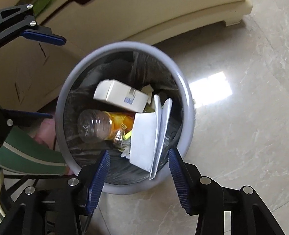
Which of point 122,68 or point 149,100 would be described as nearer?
point 122,68

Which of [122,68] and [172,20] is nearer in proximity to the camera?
[122,68]

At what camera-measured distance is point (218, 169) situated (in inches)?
14.12

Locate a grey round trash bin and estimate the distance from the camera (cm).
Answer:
[188, 105], 16.8 cm

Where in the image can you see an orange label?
(116, 120)

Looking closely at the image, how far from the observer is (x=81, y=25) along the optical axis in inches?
10.55

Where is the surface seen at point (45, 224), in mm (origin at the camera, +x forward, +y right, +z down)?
(53, -52, 58)

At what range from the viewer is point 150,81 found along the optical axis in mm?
305

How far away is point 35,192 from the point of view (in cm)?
5.9

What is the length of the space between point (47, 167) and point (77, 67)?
0.258 metres

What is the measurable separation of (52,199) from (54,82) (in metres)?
0.515

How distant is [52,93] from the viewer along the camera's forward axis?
47.5 cm

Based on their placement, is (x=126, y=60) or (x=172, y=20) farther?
(x=172, y=20)

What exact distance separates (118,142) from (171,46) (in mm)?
325

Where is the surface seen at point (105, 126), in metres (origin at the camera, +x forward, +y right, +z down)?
(0.284, -0.074, 0.017)

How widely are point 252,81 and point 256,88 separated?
0.027m

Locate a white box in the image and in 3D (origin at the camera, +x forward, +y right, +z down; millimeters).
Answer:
(120,96), at (268, -43, -37)

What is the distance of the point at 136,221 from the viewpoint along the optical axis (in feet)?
1.333

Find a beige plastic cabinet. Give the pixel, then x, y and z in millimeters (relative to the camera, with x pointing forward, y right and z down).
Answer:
(149,4), at (266, 14, -249)

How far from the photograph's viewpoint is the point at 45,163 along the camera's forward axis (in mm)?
299

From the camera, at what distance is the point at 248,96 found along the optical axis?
0.352 m
